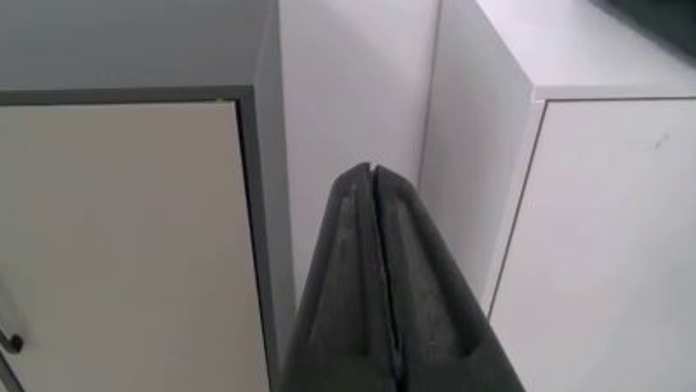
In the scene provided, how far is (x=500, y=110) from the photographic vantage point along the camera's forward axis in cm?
40.8

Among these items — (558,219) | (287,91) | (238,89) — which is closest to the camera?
(238,89)

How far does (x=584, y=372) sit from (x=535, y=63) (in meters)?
0.313

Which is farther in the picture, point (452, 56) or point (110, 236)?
point (452, 56)

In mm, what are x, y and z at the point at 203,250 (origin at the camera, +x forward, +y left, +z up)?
(416, 105, -40)

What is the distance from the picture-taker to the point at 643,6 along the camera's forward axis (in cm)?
40.9

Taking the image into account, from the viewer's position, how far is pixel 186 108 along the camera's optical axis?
0.345 m

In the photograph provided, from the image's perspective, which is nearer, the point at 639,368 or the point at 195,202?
the point at 195,202

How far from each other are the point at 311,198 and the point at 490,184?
0.339 metres

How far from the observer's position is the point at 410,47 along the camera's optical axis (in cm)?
61.8

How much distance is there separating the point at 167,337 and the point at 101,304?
61mm

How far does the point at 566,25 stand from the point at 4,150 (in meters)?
0.391

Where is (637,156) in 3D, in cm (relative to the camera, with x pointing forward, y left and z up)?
(38.1, -18.5, 2.5)

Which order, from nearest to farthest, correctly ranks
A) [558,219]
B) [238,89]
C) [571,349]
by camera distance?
1. [238,89]
2. [558,219]
3. [571,349]

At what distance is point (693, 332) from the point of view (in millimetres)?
510

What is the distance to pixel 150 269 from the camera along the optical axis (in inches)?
16.83

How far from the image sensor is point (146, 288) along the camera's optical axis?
440 mm

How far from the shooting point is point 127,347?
0.487m

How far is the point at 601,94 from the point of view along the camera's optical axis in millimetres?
350

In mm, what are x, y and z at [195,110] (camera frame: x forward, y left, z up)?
(346, 92, 51)

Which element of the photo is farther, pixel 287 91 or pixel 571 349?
pixel 287 91

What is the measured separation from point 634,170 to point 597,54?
0.079 metres

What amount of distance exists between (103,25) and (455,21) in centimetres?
29.8
